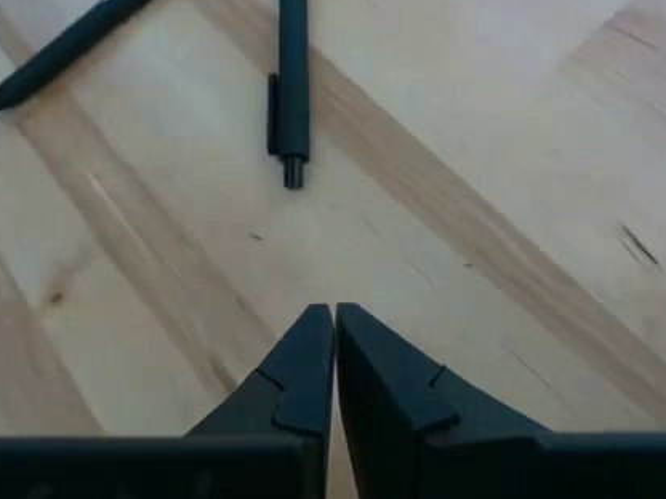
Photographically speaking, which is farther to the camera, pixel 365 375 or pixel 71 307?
pixel 71 307

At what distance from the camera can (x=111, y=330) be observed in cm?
16.3

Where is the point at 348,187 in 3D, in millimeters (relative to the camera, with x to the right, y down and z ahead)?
(4, -19, 163)

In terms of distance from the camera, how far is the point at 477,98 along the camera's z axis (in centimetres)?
16.4

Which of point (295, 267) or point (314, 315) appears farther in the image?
point (295, 267)

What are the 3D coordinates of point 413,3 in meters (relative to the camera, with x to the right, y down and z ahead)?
(0.027, -0.083, 0.177)

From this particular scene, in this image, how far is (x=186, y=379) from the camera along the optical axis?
0.155 meters

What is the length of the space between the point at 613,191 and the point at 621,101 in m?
0.028

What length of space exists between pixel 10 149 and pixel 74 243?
5.2 cm

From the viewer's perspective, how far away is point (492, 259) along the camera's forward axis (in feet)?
0.493

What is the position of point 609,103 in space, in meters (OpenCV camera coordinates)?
(0.080, -0.043, 0.157)

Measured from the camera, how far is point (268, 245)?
0.162 metres

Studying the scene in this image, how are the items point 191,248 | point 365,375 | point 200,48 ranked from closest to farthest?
point 365,375, point 191,248, point 200,48

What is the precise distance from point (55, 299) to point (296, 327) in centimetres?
11.7

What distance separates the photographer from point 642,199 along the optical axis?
0.148 meters

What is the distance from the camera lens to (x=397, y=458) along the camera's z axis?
70 mm

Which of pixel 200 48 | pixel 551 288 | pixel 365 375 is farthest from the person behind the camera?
pixel 200 48

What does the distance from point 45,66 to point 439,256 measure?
16.3cm

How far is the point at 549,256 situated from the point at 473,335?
0.030m

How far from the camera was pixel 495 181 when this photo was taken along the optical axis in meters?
0.156

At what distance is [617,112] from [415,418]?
0.430ft

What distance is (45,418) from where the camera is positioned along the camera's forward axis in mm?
159

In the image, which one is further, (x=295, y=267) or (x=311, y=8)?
(x=311, y=8)
